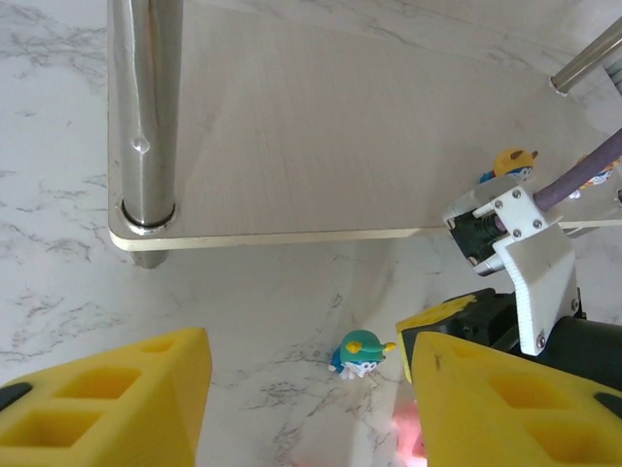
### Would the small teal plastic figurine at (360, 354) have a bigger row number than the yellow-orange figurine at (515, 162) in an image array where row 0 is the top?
Yes

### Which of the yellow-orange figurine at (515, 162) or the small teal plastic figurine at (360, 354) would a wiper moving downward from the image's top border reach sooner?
The yellow-orange figurine

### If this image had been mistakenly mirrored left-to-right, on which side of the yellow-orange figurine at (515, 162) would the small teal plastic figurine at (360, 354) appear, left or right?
Right

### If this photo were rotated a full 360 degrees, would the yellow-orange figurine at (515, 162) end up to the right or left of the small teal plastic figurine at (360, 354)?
Right

